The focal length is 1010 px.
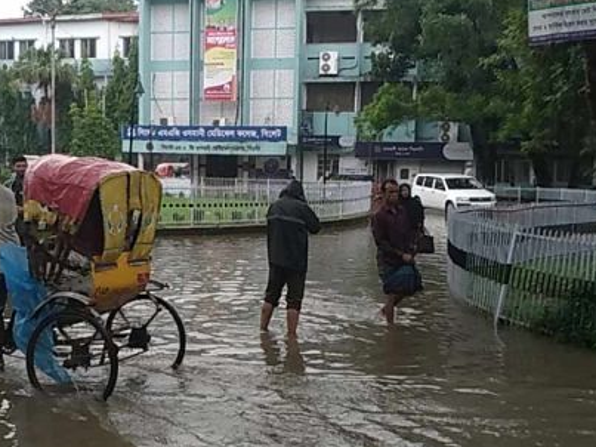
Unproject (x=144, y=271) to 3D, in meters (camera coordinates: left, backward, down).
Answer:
(1.28, -8.35, 0.40)

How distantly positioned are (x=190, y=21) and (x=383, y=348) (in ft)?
144

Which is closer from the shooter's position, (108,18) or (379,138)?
(379,138)

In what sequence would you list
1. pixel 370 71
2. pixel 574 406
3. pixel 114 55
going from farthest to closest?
pixel 114 55 > pixel 370 71 > pixel 574 406

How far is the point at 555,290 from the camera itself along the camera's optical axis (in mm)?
11336

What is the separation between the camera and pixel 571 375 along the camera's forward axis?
367 inches

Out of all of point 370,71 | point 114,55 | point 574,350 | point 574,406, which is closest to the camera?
point 574,406

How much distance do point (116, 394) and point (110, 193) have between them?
161cm

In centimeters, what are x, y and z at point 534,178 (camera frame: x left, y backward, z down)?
(-1122, -4906, -214)

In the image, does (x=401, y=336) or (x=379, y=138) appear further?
(x=379, y=138)

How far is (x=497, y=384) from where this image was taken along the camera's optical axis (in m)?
8.86

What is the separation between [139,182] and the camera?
8244 mm

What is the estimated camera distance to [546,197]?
122ft

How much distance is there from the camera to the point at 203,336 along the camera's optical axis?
35.6 feet

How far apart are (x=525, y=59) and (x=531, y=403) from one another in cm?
1432

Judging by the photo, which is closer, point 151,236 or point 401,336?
point 151,236

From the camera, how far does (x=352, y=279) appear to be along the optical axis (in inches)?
668

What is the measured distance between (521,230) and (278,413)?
571cm

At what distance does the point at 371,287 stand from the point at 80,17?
4948cm

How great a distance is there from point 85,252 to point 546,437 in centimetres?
382

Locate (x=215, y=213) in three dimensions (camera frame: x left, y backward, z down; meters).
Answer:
(2.22, -27.02, -0.26)

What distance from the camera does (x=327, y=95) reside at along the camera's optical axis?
172ft

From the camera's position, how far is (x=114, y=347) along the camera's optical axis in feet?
24.8
